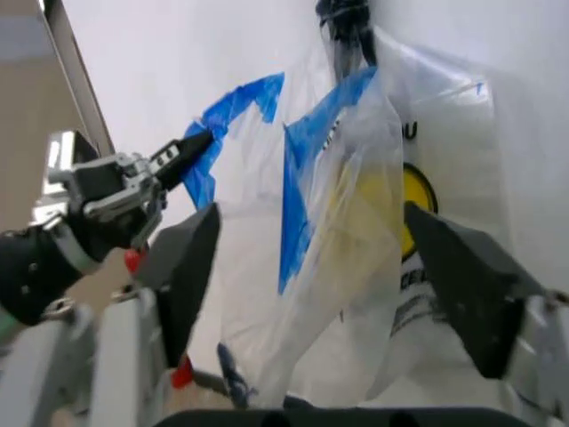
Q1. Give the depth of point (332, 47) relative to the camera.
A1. It's 38.7 cm away.

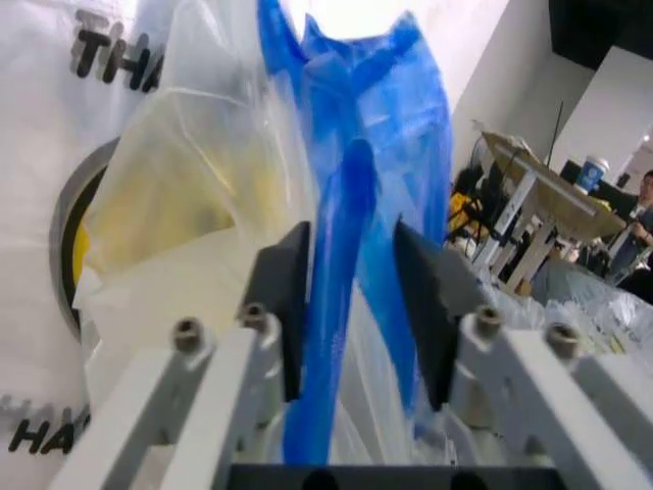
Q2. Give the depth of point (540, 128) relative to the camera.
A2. It's 504.1 cm away.

